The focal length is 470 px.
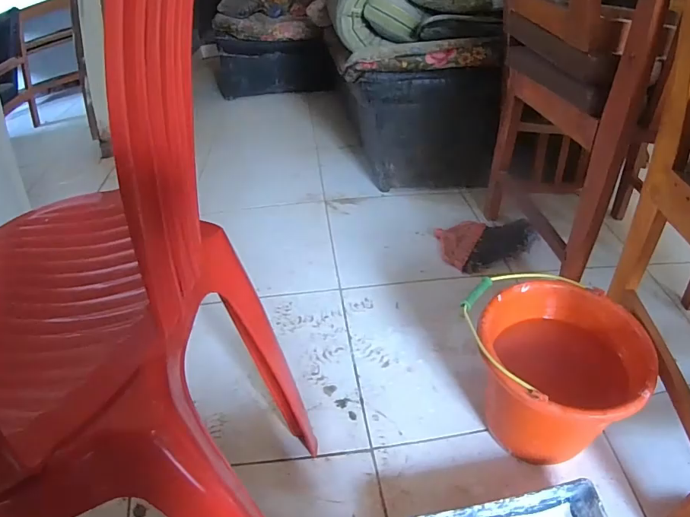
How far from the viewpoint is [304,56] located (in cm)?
213.9

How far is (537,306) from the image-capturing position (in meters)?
0.658

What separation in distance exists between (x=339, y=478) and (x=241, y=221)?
79.8cm

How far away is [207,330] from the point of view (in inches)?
35.41

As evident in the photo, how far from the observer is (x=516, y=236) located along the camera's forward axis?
3.661ft

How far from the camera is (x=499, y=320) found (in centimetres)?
63.8

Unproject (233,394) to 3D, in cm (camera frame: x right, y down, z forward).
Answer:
(-19.6, 22.8, 77.1)

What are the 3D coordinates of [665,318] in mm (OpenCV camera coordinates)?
(762, 121, 929)

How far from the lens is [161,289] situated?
0.287m

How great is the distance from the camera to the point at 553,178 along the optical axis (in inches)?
51.85

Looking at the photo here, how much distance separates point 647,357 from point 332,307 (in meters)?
0.606

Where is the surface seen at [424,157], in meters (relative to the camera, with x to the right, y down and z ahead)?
(0.212, -0.280, 1.257)

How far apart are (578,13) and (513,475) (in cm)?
75.7

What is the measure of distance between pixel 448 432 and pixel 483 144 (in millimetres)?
816

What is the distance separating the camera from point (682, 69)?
496 millimetres

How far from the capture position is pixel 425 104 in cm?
115.8
